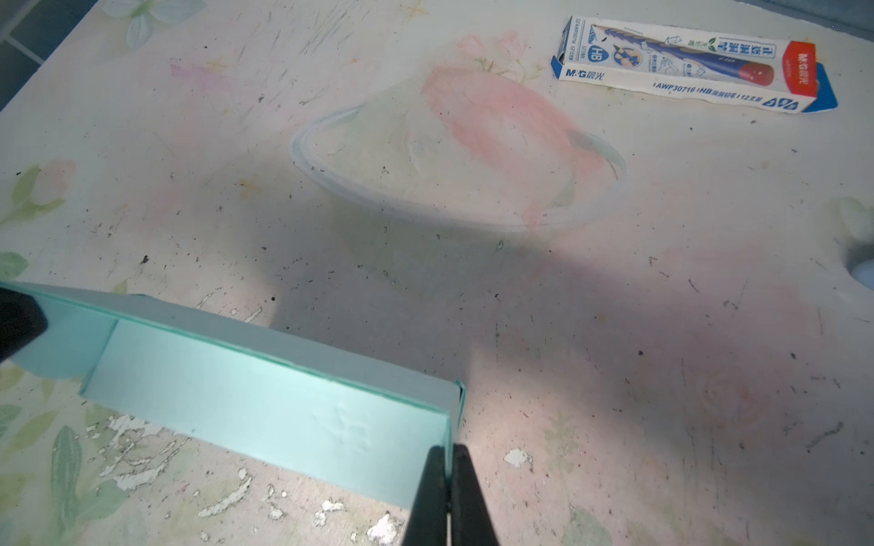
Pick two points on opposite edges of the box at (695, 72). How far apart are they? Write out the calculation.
True span ~ 5.3 cm
Edges: (692, 98), (701, 30)
Span in the image = sqrt((701 - 692)**2 + (98 - 30)**2) = 69 px
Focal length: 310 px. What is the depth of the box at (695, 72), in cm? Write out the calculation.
Distance from the camera = focal length * true span / span in the image = 310 * 5.3 / 69 = 23.8 cm
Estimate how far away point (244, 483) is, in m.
0.210
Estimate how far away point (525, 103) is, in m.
0.263
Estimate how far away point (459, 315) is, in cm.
22.5
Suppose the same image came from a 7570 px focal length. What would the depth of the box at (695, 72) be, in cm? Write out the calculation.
Distance from the camera = focal length * true span / span in the image = 7570 * 5.3 / 69 = 581.5 cm
